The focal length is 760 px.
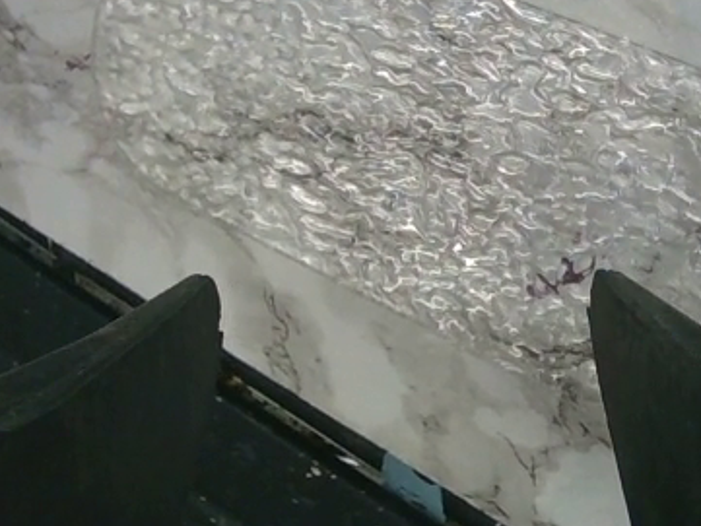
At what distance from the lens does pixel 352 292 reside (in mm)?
288

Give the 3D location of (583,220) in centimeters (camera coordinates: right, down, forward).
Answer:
(7.8, -1.4, 24.7)

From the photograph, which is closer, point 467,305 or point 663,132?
point 663,132

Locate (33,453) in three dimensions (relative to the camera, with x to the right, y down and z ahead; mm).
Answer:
(-33, 20, 86)

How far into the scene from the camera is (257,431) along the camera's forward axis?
1.040 feet

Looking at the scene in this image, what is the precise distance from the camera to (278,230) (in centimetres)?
29.7

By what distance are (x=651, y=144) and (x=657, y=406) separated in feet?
0.506

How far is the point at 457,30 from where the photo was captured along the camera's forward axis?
25.6 centimetres

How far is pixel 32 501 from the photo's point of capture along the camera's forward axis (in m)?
0.086

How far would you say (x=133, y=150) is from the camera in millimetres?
321

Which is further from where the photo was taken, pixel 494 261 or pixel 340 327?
pixel 340 327

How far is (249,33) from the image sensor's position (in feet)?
0.952

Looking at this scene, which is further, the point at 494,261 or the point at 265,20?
the point at 265,20

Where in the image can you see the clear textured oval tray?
[467,169]

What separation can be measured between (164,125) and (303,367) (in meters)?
0.112

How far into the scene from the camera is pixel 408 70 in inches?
10.44

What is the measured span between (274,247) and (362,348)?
0.169 feet

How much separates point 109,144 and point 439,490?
0.193 meters
